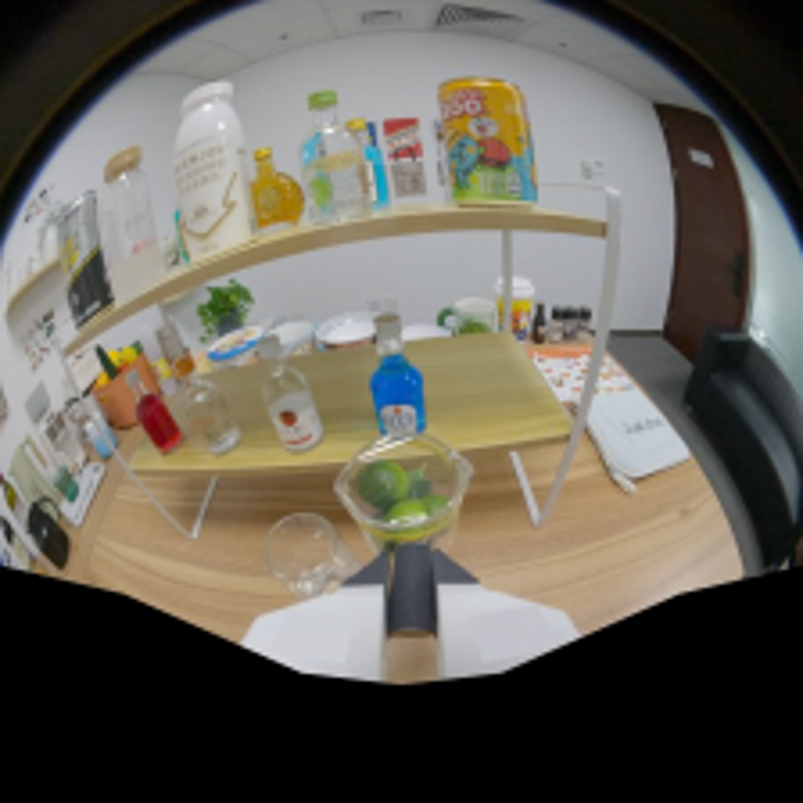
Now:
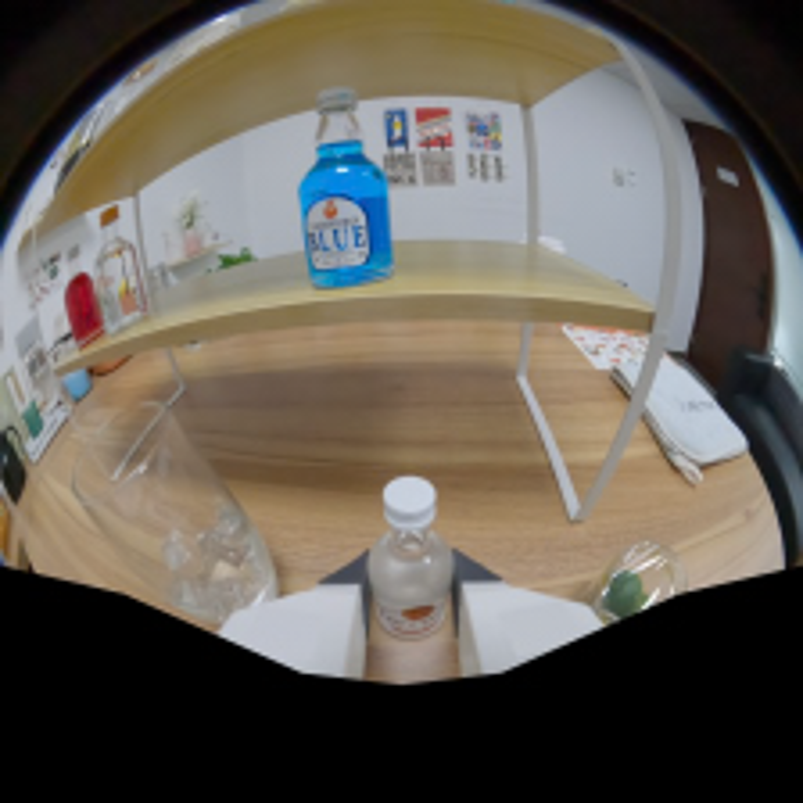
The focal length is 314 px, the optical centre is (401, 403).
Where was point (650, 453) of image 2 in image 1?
[596, 471]
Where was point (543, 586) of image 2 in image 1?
[518, 566]
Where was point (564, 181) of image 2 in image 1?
hidden
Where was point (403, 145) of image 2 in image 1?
hidden
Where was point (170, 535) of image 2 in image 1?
[342, 578]
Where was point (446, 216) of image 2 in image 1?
hidden
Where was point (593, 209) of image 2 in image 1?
[562, 204]
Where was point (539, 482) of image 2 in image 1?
[514, 501]
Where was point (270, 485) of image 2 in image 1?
[340, 524]
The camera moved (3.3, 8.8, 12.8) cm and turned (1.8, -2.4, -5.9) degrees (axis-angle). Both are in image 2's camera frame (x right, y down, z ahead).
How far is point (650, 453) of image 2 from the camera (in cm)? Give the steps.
Match in image 1: (596, 471)
Lens distortion: too large to triangulate
Depth by eye ≈ 23.5 cm
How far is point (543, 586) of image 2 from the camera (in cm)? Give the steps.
Match in image 1: (518, 566)
Lens distortion: too large to triangulate
Depth by eye ≈ 15.9 cm
